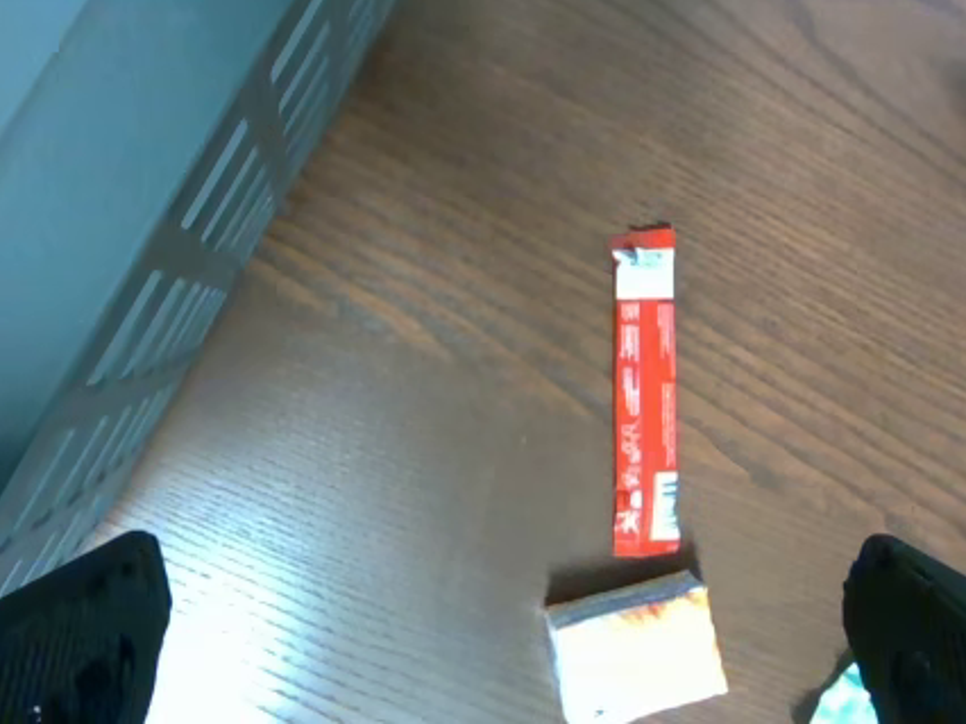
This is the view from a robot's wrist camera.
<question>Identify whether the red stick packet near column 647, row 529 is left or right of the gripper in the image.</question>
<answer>Right</answer>
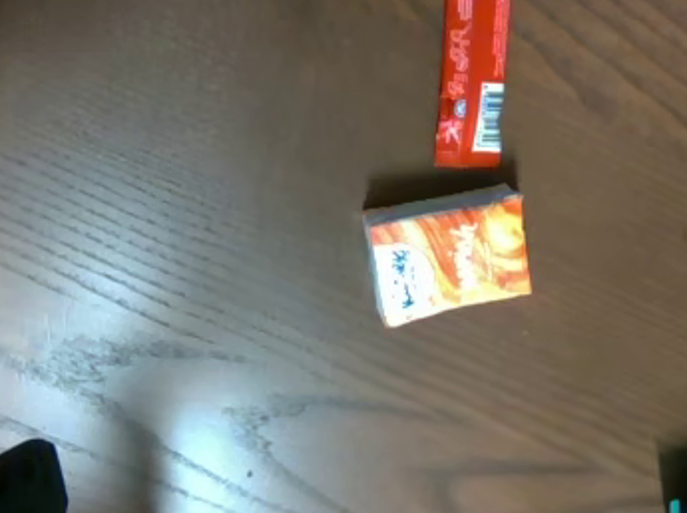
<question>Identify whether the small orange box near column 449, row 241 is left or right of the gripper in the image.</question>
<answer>Right</answer>
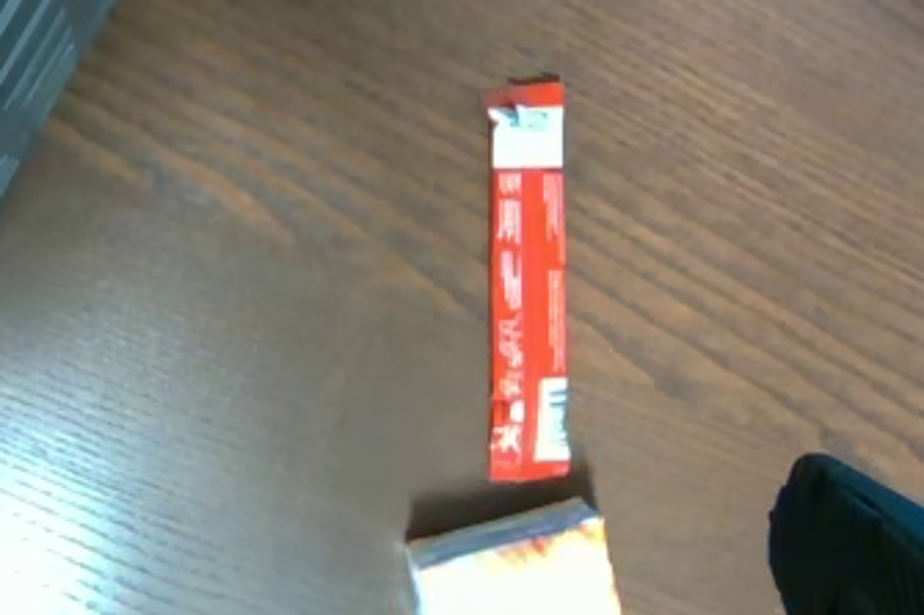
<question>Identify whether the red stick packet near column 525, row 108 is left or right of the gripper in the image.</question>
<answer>Right</answer>
